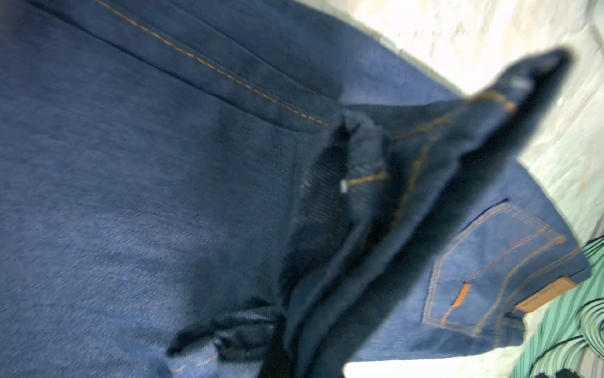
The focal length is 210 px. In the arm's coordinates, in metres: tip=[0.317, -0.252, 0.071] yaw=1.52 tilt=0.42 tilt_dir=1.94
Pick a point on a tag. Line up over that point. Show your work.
Tag: at (538, 300)
Spot straight below the gripper: (270, 254)
Error right in the picture ≈ 0.408 m
Error up in the picture ≈ -0.166 m
Picture right, in the arm's axes = (cos(yaw), sin(yaw)) = (cos(1.52), sin(1.52)) = (0.051, 0.999)
Picture up, in the arm's axes = (-sin(yaw), cos(yaw)) = (-0.999, 0.051)
Move = error right · picture right + error up · picture up = 0.408 · (0.051, 0.999) + (-0.166) · (-0.999, 0.051) = (0.187, 0.399) m
Target = tip + move = (0.317, -0.252) + (0.187, 0.399) = (0.504, 0.147) m
Length of the move = √(0.187² + 0.399²) = 0.441 m
Lined up already (within 0.02 m)? 0.441 ≥ 0.02, so no
